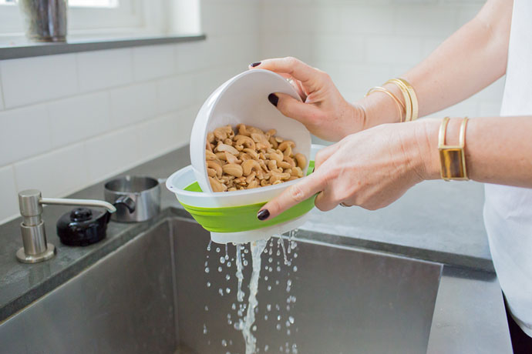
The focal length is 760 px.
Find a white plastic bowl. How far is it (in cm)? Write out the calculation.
Location: (247, 112)
Edge pixels: (190, 146), (295, 91)
Size in the image = √((295 - 190)² + (146 - 91)²) = 119 px
Real size ≈ 12.2 cm
Distance from the camera = focal length · real size / size in the image = 760 · 12.2 / 119 = 77.9 cm
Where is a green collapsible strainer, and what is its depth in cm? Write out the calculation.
Location: (237, 208)
Edge pixels: (166, 186), (304, 215)
Size in the image = √((304 - 166)² + (215 - 186)²) = 141 px
Real size ≈ 13.6 cm
Distance from the camera = focal length · real size / size in the image = 760 · 13.6 / 141 = 73.3 cm
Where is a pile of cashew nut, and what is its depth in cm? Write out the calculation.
Location: (250, 158)
Edge pixels: (205, 155), (306, 161)
Size in the image = √((306 - 205)² + (161 - 155)²) = 101 px
Real size ≈ 10.2 cm
Distance from the camera = focal length · real size / size in the image = 760 · 10.2 / 101 = 76.8 cm
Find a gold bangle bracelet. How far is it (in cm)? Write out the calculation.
Location: (452, 153)
Edge pixels: (448, 117), (454, 179)
Size in the image = √((454 - 448)² + (179 - 117)²) = 62 px
Real size ≈ 5.7 cm
Distance from the camera = focal length · real size / size in the image = 760 · 5.7 / 62 = 69.9 cm
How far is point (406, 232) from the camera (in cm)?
95.4
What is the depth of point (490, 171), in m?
0.68
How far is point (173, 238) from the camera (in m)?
1.02
